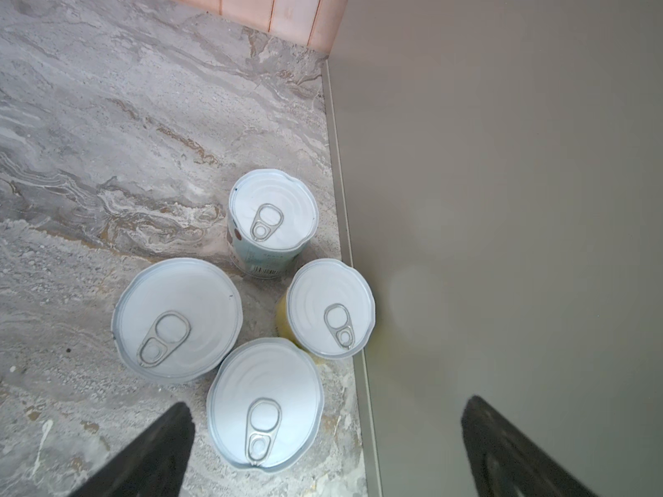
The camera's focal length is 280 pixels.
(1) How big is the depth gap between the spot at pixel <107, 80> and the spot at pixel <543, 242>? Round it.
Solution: 17 cm
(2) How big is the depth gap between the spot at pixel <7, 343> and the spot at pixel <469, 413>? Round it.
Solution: 10 cm
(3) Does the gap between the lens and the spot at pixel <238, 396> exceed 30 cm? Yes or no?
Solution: no
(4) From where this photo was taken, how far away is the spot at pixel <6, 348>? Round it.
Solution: 18 cm
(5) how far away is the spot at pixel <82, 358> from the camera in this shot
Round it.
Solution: 20 cm
